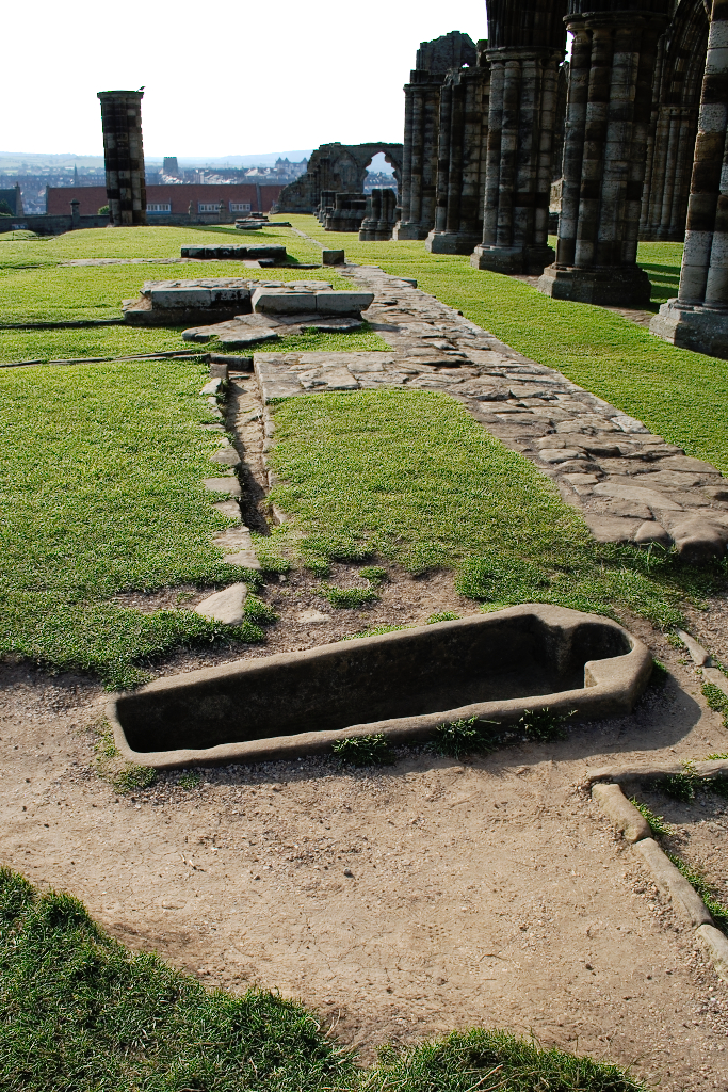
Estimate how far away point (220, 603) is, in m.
4.08
